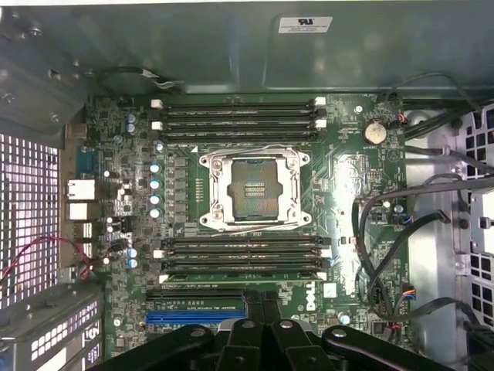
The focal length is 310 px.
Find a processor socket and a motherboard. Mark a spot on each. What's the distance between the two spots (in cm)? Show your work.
Processor socket: pixel (255, 183), depth ≈ 28.4 cm
Motherboard: pixel (224, 195), depth ≈ 28.1 cm
Gap in the image plane ≈ 3.0 cm
Depth gap = 28.4 - 28.1 = 0.3 cm
Total distance = √(gap in the image plane² + depth gap²) = √(3.0² + 0.3²) = 3.0 cm
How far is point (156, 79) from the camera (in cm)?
25.9
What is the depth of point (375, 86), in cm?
28.0
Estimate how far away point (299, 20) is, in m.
0.176
